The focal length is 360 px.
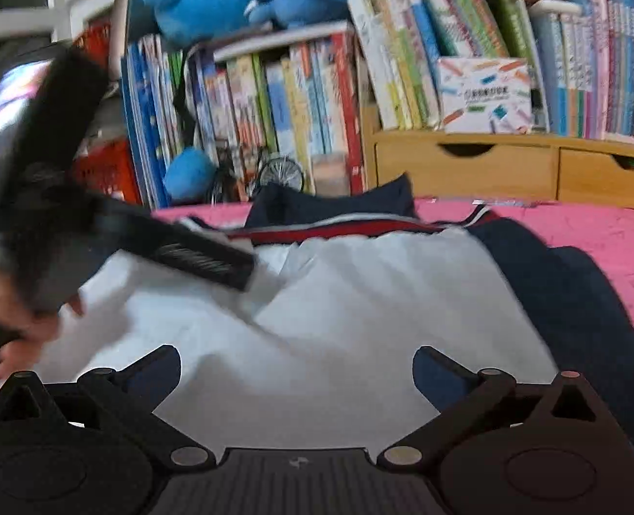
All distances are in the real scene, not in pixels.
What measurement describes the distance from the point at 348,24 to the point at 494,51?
0.198 meters

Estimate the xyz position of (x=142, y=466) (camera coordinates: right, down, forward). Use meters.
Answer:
(-0.028, 0.035, 0.048)

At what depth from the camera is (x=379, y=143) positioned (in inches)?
16.74

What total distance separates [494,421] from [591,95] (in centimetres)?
46.9

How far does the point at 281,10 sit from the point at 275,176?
0.240 metres

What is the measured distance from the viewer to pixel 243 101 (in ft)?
1.572

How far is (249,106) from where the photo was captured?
1.568 ft

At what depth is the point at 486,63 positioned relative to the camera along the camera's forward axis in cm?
34.9

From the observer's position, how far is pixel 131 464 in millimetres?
48

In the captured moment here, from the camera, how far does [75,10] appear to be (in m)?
0.612

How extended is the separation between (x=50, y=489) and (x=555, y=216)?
1.461ft

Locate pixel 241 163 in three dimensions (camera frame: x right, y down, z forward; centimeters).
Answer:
(-10.9, -13.8, 51.3)

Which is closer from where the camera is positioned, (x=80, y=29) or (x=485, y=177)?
(x=485, y=177)

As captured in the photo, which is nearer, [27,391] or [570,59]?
[27,391]

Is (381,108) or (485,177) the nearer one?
(485,177)

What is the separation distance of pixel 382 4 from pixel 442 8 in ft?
0.266

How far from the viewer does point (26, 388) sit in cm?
6.3

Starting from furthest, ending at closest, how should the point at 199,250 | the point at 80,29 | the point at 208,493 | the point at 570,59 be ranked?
the point at 80,29, the point at 570,59, the point at 199,250, the point at 208,493

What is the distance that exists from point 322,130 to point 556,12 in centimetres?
36.5

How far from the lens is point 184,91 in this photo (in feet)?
1.540

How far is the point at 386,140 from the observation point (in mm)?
423

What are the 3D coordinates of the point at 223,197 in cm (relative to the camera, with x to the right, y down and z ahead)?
(-13.6, -8.8, 51.9)

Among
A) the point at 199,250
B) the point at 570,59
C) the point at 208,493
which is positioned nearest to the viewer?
the point at 208,493
